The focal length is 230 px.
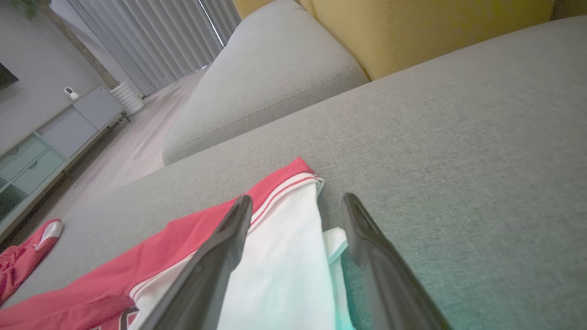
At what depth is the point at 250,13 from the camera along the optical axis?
224.1cm

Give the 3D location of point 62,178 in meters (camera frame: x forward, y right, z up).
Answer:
(2.108, -2.249, 0.054)

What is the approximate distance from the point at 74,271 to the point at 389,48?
1.929ft

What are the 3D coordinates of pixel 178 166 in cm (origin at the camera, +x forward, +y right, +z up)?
(37.0, -18.9, 2.9)

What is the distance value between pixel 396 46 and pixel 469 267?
412mm

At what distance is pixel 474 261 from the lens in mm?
119

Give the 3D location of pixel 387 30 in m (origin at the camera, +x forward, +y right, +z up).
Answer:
(0.387, 0.164, 0.269)

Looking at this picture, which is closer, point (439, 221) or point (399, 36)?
point (439, 221)

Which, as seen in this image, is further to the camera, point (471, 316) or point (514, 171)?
point (514, 171)

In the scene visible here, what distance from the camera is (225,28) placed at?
3073mm

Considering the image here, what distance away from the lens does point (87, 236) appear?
322mm

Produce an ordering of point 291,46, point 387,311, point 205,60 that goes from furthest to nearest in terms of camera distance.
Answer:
point 205,60
point 291,46
point 387,311

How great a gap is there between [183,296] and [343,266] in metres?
0.107

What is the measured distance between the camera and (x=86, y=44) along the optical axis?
2.762 metres

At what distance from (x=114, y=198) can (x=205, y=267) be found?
1.411 feet

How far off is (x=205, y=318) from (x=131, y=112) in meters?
3.685

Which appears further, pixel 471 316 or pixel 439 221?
pixel 439 221

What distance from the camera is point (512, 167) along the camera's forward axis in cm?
14.4

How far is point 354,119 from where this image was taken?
25.1 centimetres

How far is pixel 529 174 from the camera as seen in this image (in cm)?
13.7

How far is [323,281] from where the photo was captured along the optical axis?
0.423 ft

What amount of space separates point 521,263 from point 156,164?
1.683 metres

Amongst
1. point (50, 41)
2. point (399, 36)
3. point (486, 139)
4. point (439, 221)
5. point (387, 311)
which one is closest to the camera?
point (387, 311)
